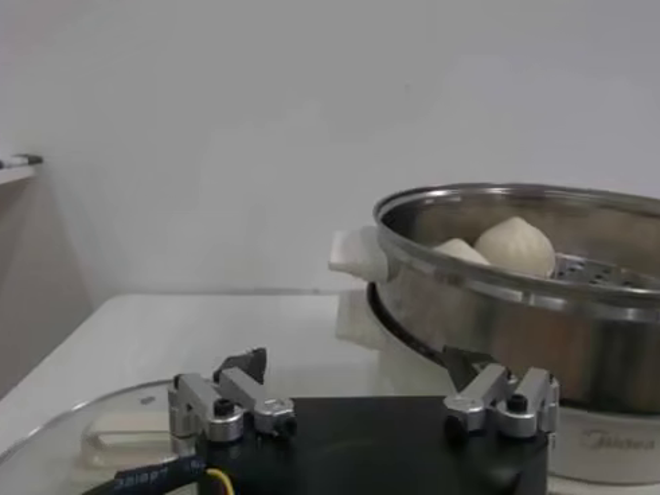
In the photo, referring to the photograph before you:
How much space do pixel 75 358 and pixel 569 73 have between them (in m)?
0.762

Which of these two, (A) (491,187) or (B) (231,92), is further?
(B) (231,92)

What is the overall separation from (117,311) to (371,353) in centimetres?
38.8

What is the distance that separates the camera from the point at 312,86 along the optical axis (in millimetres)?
629

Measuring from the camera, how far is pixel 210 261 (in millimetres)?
713

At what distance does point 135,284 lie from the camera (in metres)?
0.723

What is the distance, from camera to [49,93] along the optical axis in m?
0.634

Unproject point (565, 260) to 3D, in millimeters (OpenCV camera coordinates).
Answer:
(241, 13, 447)

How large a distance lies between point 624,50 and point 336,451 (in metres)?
0.707

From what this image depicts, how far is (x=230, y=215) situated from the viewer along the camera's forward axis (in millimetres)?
690

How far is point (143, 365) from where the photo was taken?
21.00 inches

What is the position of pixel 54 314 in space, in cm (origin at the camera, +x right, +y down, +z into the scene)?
(-46.5, 11.2, 74.1)

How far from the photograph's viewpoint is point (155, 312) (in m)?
0.657

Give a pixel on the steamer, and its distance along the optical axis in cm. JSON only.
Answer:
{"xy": [652, 355], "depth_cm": 22.2}

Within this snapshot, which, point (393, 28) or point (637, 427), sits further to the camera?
point (393, 28)

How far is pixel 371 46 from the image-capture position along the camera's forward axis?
0.611 meters

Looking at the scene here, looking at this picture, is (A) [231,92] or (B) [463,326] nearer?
(B) [463,326]

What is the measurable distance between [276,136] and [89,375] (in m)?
0.397
